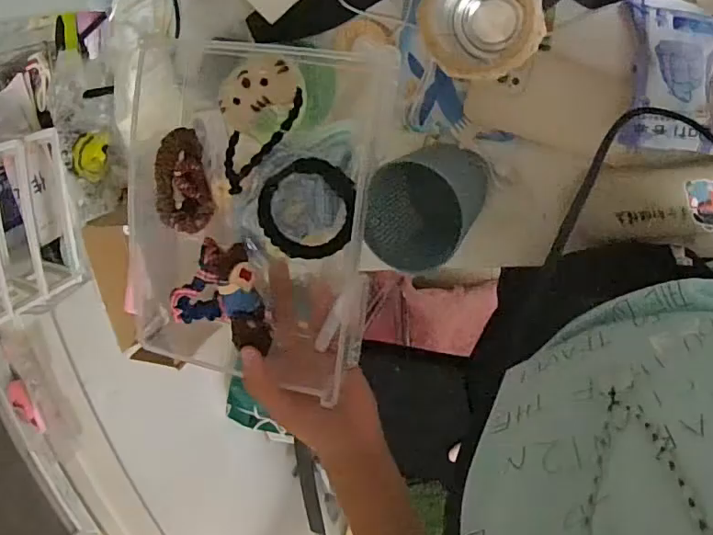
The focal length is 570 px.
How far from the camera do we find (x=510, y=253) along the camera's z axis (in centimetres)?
53.9

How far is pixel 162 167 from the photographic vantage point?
34.9cm

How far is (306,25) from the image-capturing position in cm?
53.5

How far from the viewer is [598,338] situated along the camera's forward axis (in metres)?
0.365

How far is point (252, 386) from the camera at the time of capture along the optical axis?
0.354 m

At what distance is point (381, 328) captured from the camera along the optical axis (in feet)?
4.553

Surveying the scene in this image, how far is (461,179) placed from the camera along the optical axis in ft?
1.740

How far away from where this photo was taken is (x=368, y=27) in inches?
20.35
